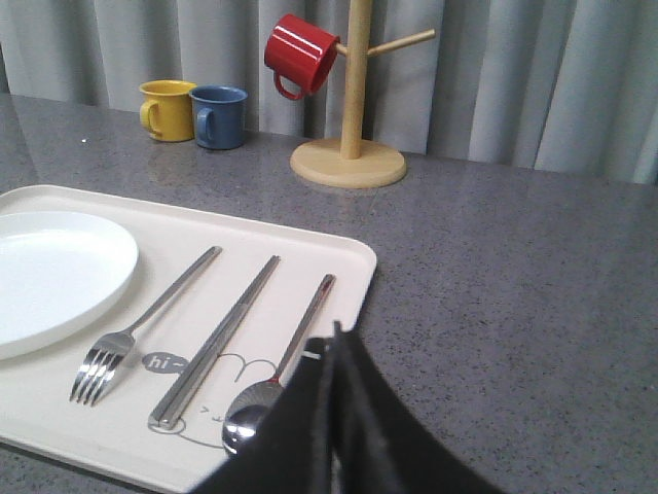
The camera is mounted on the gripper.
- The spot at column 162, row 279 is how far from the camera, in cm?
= 41
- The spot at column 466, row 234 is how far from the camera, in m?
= 0.51
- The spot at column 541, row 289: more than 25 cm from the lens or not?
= Yes.
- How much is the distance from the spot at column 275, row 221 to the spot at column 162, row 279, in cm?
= 14
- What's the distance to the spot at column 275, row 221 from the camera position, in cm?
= 51
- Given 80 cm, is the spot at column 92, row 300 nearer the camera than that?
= Yes.
